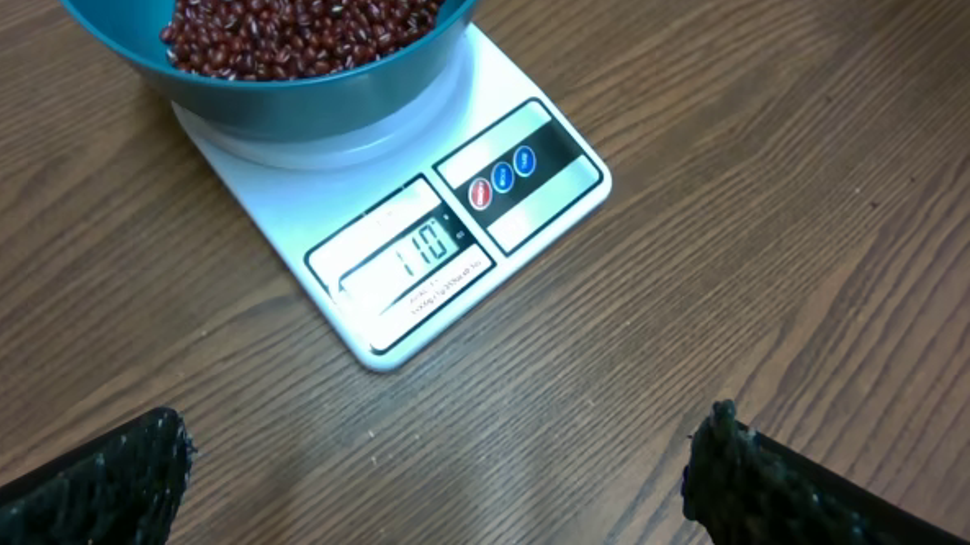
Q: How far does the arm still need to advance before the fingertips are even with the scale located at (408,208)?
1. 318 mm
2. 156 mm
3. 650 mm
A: 2
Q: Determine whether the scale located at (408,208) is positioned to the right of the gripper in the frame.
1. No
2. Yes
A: 1
